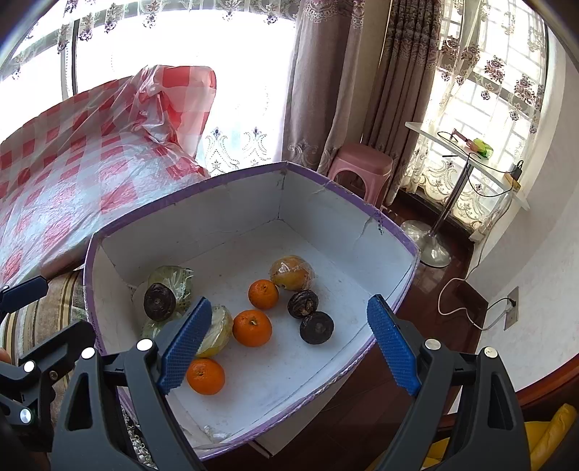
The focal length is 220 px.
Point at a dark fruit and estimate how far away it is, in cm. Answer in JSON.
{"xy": [316, 328], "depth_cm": 24.3}
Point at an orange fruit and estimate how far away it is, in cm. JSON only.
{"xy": [206, 375], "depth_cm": 17.9}
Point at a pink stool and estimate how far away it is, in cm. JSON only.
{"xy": [371, 164], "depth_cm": 97.1}
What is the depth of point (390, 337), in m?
0.08
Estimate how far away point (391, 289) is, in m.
0.28
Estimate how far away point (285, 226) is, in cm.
39.4
